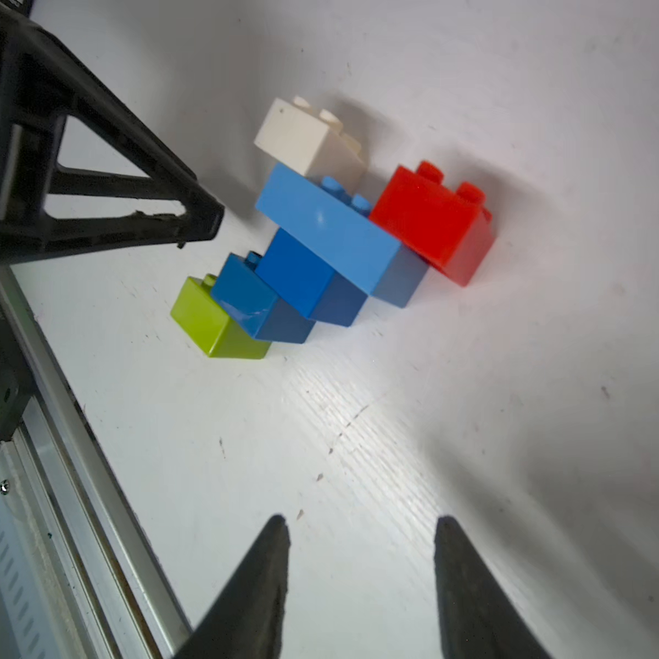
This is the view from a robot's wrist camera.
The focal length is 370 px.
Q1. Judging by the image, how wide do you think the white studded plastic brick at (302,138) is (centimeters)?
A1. 2.4 cm

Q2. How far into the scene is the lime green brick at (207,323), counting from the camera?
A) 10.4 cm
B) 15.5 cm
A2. B

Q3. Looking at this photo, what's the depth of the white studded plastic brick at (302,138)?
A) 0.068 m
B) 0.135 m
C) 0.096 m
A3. B

